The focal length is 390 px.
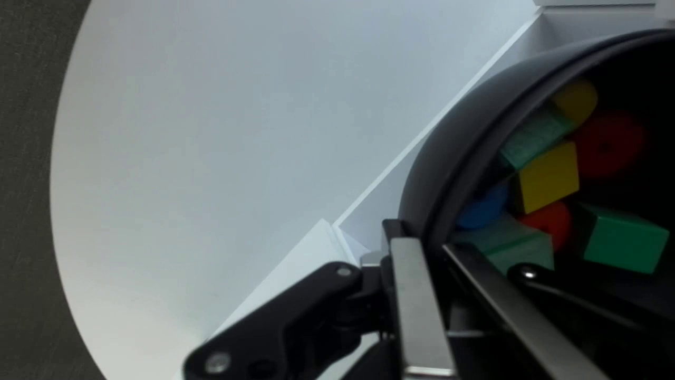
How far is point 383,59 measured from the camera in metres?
0.362

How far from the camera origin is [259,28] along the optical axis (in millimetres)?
328

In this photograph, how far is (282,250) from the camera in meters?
0.421

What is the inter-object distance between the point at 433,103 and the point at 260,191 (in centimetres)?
19.6

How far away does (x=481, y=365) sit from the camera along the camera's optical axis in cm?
7.3

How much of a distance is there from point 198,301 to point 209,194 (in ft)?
0.422

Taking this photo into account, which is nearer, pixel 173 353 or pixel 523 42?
pixel 523 42

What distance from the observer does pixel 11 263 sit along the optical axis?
111.4 cm

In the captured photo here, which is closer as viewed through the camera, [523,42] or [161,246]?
[523,42]

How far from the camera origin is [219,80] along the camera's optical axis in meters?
0.337

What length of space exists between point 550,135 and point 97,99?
0.335 metres

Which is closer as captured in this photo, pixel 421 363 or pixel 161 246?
pixel 421 363

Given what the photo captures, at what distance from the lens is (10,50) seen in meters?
0.900

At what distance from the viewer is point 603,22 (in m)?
0.265

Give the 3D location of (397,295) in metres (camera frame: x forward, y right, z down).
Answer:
(0.099, 0.015, 0.026)

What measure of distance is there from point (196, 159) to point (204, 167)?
0.010m

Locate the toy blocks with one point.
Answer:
(548,178)

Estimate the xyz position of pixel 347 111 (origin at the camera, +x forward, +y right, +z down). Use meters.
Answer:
(0.375, 0.008, -0.078)
